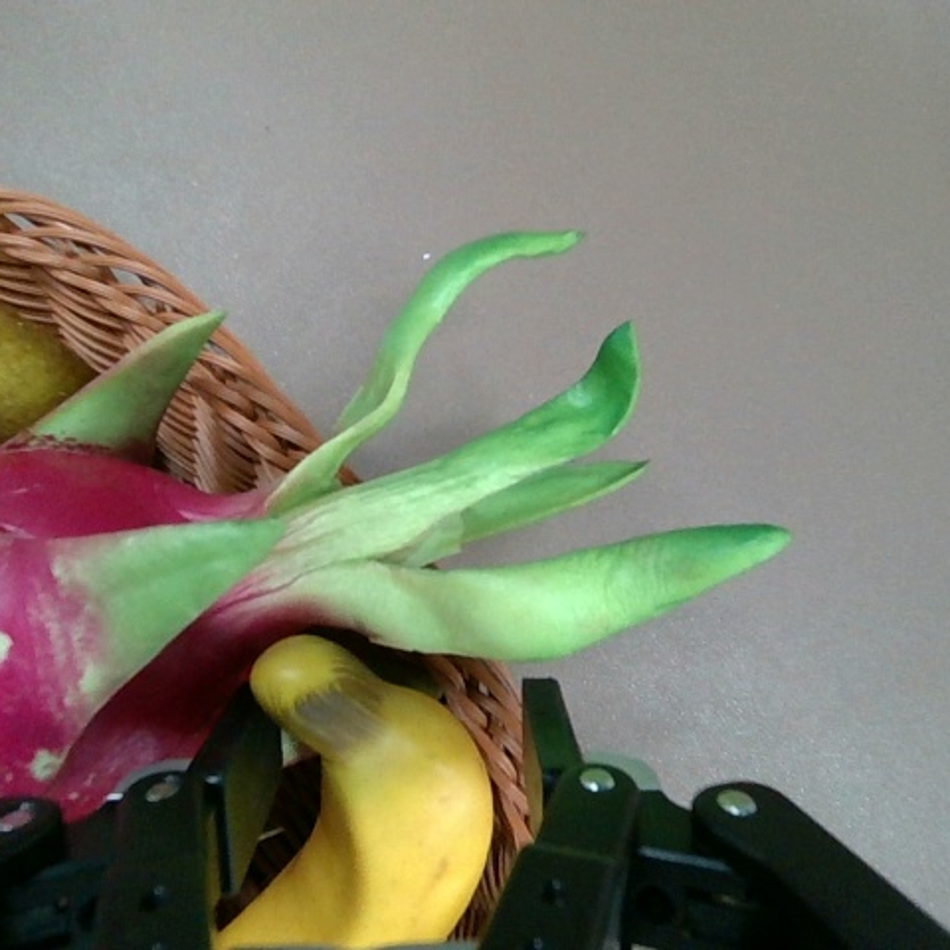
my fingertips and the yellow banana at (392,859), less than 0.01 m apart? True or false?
False.
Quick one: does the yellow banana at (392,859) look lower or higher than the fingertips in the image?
Lower.
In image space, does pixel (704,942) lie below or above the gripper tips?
Below.
